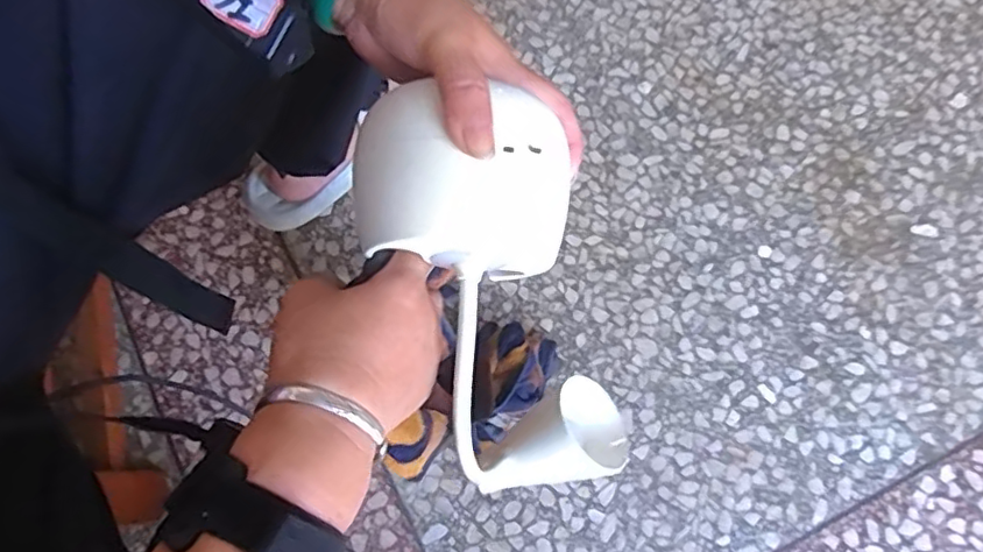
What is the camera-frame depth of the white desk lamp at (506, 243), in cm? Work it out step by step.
Opposite edges: (428, 80), (512, 489)
Actual size across the view ≈ 26.1 cm
Apparent size = √((512 − 428)² + (489 − 80)²) = 418 px
Focal length ≈ 670 px
Distance = focal length × actual size / apparent size = 670 × 26.1 / 418 = 41.8 cm
